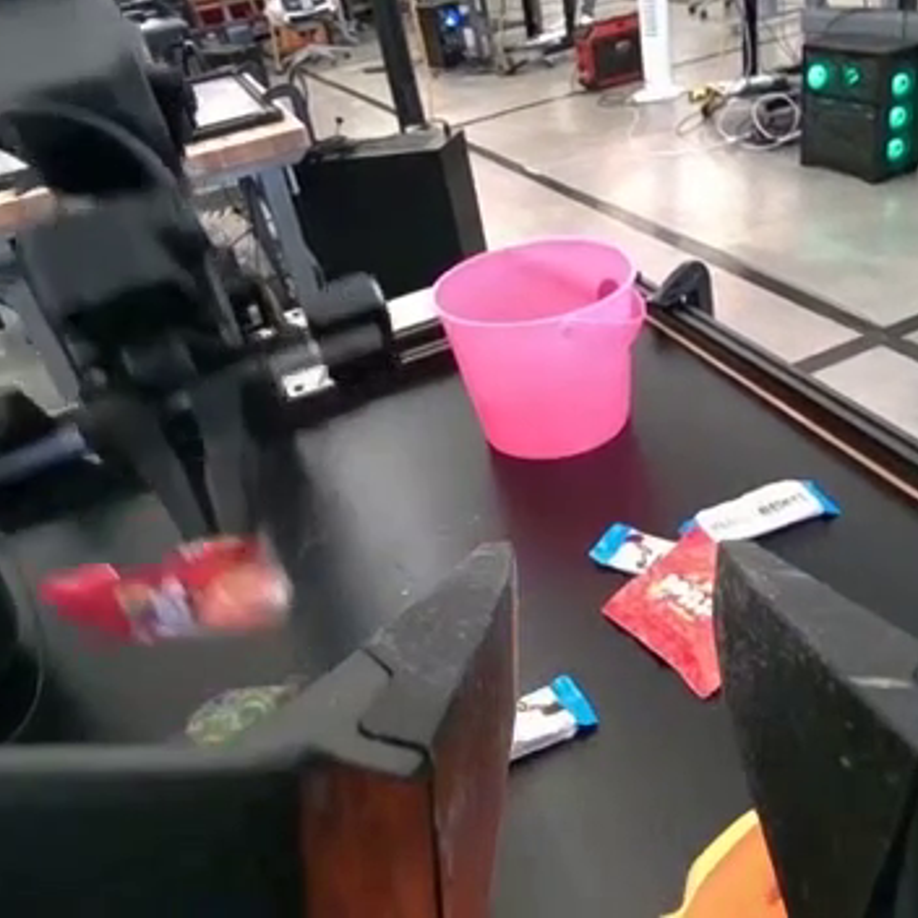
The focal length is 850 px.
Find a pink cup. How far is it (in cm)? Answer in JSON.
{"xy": [564, 290], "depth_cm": 66.5}
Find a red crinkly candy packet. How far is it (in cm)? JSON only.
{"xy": [215, 590], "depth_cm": 28.2}
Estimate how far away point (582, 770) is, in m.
0.395
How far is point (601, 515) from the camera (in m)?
0.552
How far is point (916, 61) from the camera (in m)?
3.190
